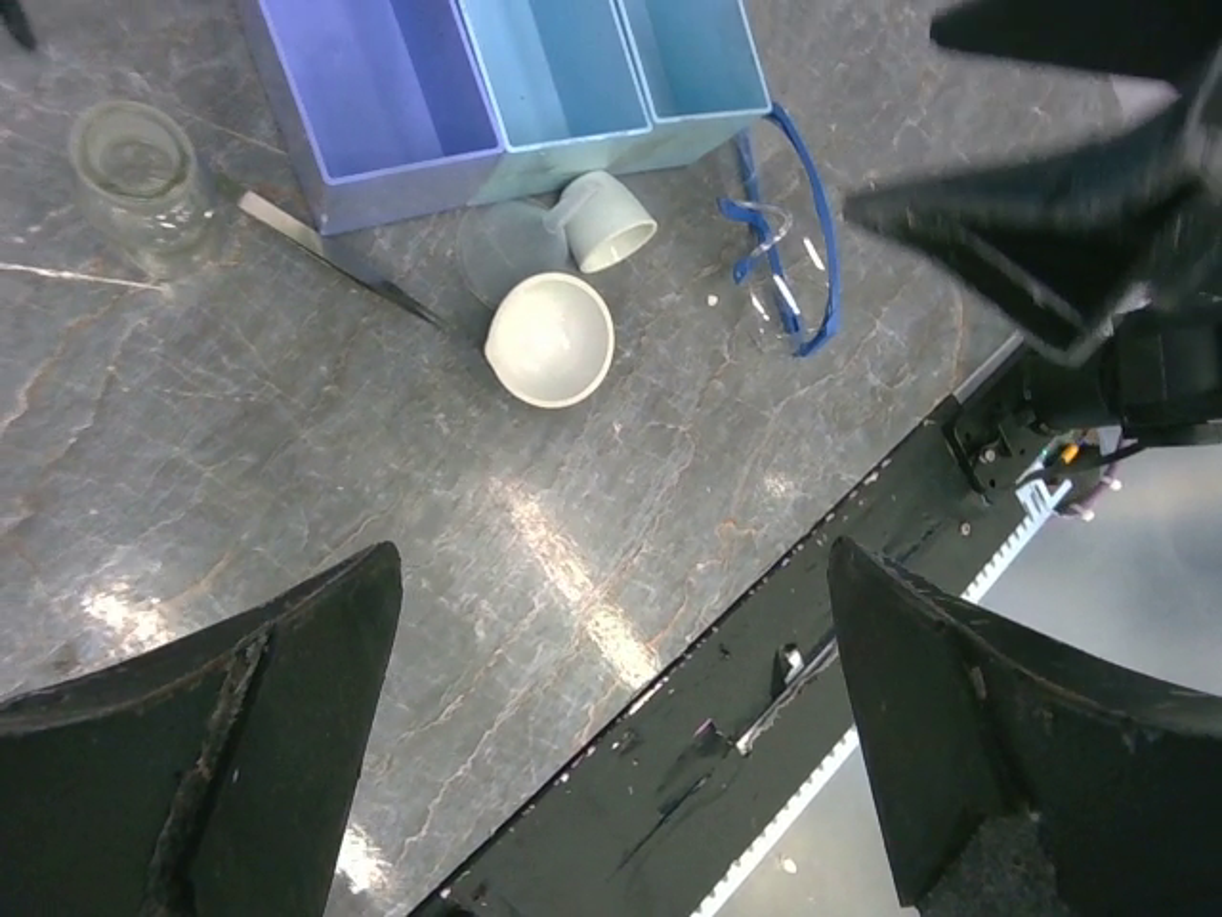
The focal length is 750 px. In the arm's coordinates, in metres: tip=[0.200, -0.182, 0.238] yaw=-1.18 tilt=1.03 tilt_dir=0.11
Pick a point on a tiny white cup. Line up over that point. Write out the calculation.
Tiny white cup: at (608, 224)
Spot straight below the gripper: (417, 539)
Offset right in the image ≈ 0.080 m
Offset up in the image ≈ 0.153 m
Image right, in the arm's axes = (cos(yaw), sin(yaw)) = (cos(-1.18), sin(-1.18)) = (0.381, -0.925)
Image up, in the arm's axes = (-sin(yaw), cos(yaw)) = (0.925, 0.381)
Move = offset right · image right + offset up · image up = 0.080 · (0.381, -0.925) + 0.153 · (0.925, 0.381) = (0.172, -0.016) m
New position = tip + move = (0.200, -0.182) + (0.172, -0.016) = (0.372, -0.198) m
Length of the move = √(0.172² + (-0.016)²) = 0.173 m
Lined up already (within 0.02 m)? 0.173 ≥ 0.02, so no
